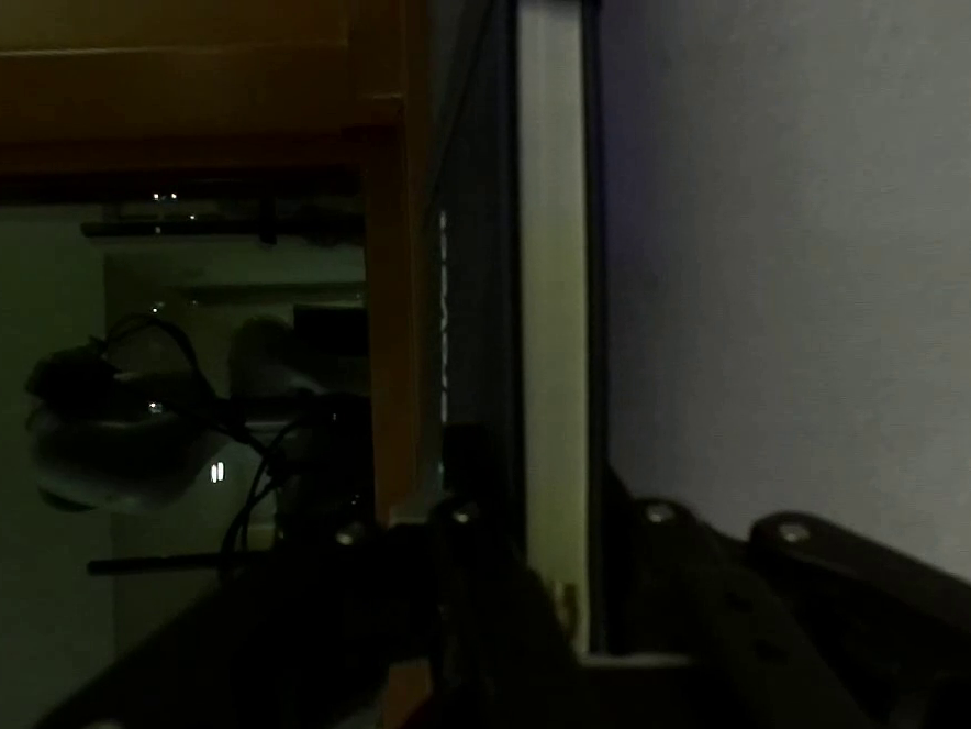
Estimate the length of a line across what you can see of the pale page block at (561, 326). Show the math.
True span ≈ 1.0 cm
Edges: (522, 328), (588, 326)
Span in pixels = √((588 − 522)² + (328 − 326)²) = 66 px
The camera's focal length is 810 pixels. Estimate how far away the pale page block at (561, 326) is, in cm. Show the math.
Distance from the camera = focal length × true span / span in pixels = 810 × 1.0 / 66 = 12.3 cm
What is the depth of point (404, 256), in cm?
39.5
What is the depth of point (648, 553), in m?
0.12
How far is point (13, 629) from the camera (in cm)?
381.9
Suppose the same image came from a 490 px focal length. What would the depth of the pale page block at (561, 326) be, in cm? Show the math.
Distance from the camera = focal length × true span / span in pixels = 490 × 1.0 / 66 = 7.4 cm
